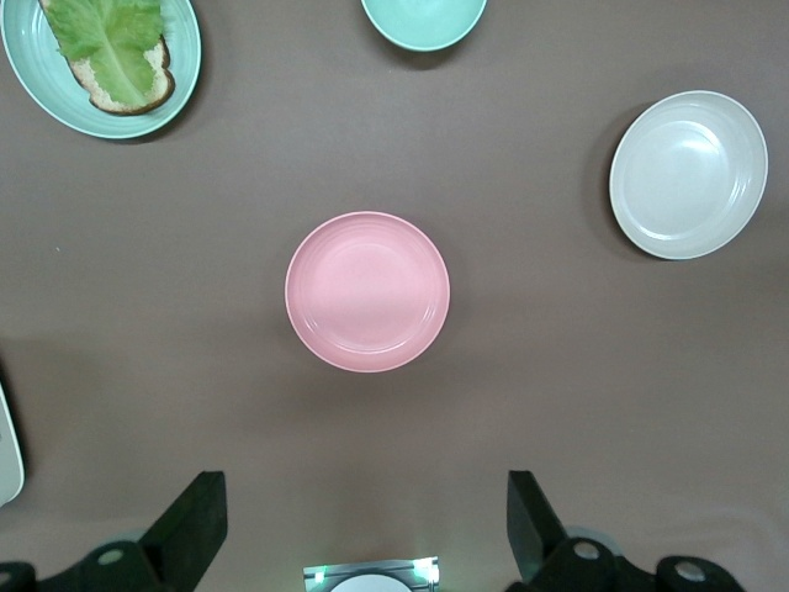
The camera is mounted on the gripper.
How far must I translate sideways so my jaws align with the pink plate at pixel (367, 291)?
2.8 cm left.
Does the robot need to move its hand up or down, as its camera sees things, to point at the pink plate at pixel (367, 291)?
Up.
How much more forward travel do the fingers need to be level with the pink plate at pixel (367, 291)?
About 43.6 cm.
